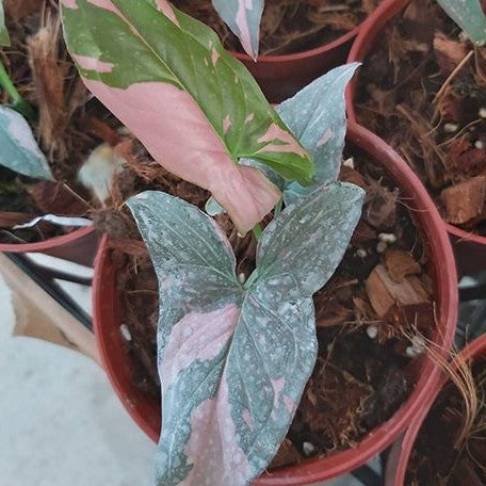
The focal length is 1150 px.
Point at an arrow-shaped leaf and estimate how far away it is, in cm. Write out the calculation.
Location: (312, 131)
Endpoints: (213, 214), (352, 63)
Span in pixels = √((352 - 213)² + (214 - 63)²) = 205 px
True span ≈ 6.1 cm
Depth = focal length · true span / span in pixels = 1150 · 6.1 / 205 = 34.2 cm
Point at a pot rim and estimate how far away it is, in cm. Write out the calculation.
Location: (304, 52)
Endpoints: (239, 60), (369, 17)
Span in pixels = √((369 - 239)² + (60 - 17)²) = 137 px
True span ≈ 5.0 cm
Depth = focal length · true span / span in pixels = 1150 · 5.0 / 137 = 42.0 cm
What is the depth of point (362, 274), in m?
0.387
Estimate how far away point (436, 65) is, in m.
0.423
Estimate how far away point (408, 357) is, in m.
0.383
